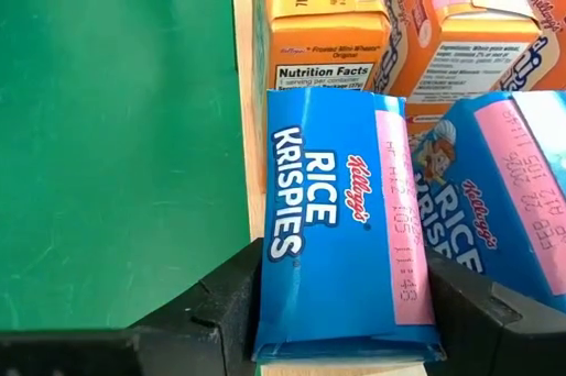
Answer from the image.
est. length of the blue box near [348, 308] = 68 millimeters
the blue box near [348, 308] width across = 37 millimeters
the yellow cereal box near [322, 37] to the blue box near [348, 308] straight line = 85 millimeters
the blue box near [348, 308] depth estimate = 74 millimeters
the yellow cereal box near [322, 37] camera range = 115 millimeters
